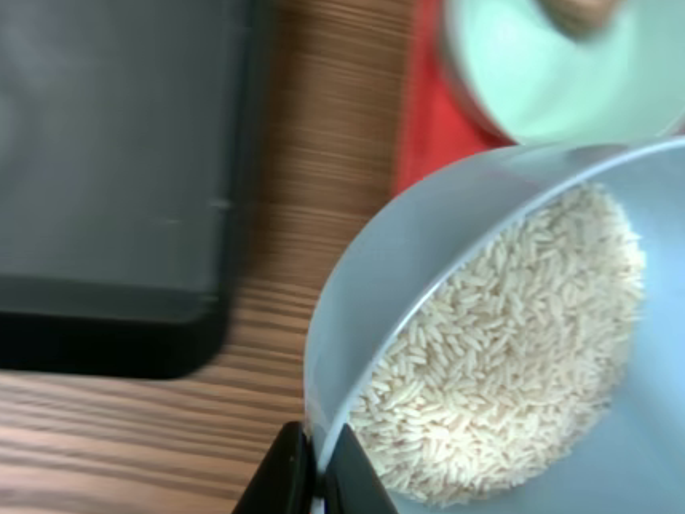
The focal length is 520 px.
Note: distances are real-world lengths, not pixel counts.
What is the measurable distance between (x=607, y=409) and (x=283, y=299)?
0.14 metres

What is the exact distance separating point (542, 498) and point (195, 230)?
163 mm

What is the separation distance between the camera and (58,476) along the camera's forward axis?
22.9cm

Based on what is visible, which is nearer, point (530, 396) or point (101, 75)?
point (530, 396)

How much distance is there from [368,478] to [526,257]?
71 millimetres

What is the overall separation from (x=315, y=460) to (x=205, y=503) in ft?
0.66

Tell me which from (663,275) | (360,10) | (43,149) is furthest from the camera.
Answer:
(360,10)

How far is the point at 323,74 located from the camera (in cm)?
22.4

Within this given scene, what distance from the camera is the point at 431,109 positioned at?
0.24 meters

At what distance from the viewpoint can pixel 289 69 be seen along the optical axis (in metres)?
0.22

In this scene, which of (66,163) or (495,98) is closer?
(66,163)

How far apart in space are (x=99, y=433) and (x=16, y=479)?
0.04 m

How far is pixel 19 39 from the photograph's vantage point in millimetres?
192

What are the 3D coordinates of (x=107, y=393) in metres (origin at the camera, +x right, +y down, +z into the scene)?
(-0.106, 0.061, 0.227)

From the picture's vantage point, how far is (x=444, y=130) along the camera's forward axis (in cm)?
23.9

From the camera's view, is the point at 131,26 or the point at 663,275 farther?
the point at 131,26

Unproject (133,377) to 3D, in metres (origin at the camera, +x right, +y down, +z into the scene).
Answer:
(-0.078, 0.045, 0.189)

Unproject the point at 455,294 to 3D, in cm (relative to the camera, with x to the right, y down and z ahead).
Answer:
(2.6, 0.9, 12.2)

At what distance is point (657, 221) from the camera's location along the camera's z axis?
0.12 meters

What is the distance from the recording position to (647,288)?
13.1 cm

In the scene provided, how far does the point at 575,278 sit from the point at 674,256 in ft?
0.07

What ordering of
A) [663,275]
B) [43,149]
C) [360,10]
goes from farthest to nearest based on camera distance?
[360,10]
[43,149]
[663,275]

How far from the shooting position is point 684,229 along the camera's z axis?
117mm
